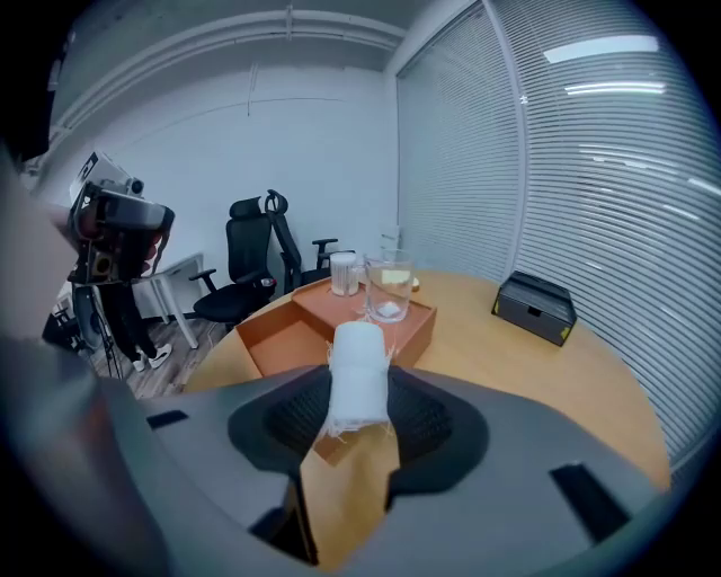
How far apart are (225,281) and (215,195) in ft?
2.773

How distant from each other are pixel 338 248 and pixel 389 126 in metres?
1.331

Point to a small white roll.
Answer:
[359, 378]

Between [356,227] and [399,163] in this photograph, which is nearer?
[399,163]

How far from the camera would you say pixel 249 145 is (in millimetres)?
1118

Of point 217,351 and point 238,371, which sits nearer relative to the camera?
point 238,371

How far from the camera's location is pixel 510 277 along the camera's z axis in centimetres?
42.0

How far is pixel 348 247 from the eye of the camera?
1.733m

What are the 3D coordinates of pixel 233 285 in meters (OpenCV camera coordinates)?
(-1.094, 0.019, 1.260)

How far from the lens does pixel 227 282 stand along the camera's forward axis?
4.861 feet

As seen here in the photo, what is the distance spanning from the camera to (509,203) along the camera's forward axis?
1.868 feet

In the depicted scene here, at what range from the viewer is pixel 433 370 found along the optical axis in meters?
0.246

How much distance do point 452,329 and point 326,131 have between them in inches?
72.78

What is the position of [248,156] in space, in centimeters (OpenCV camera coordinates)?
(-101.9, -115.3, 115.0)

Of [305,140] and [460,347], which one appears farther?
[305,140]

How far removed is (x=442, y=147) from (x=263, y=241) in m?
1.439

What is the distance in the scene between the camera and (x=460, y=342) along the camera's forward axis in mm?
302

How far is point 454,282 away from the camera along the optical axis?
0.584 m
